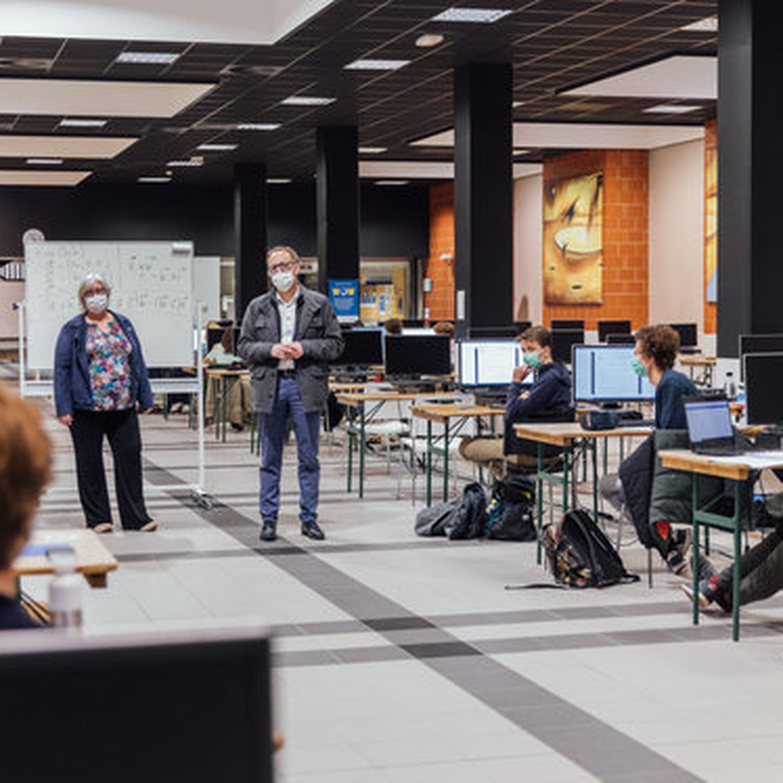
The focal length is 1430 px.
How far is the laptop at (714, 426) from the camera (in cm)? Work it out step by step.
Endpoints: (687, 440), (751, 440)
Actual span ≈ 27.9 cm
Span in the image = 751 - 687 = 64 px
Distance = focal length × actual span / span in the image = 1430 × 27.9 / 64 = 623.4 cm
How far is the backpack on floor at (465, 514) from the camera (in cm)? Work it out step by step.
Endpoints: (473, 482), (465, 540)
Actual span ≈ 34.4 cm
Span in the image = √((473 - 465)² + (540 - 482)²) = 59 px
Distance = focal length × actual span / span in the image = 1430 × 34.4 / 59 = 833.8 cm
